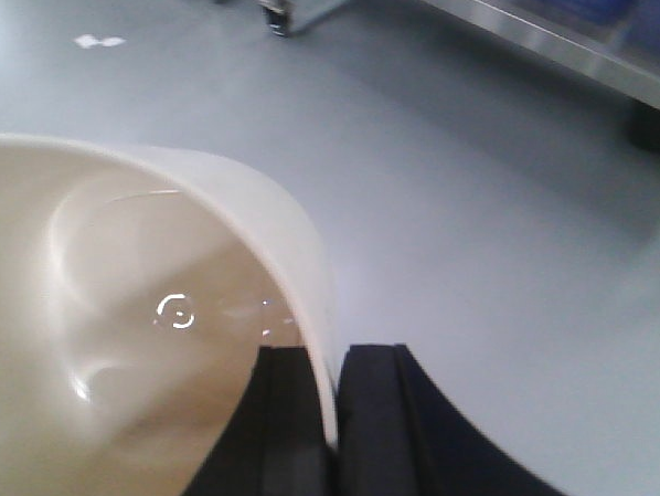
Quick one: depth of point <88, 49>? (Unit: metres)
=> 1.818 metres, roughly.
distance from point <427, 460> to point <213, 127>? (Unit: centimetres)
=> approx 155.5 centimetres
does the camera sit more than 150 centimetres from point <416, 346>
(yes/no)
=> no
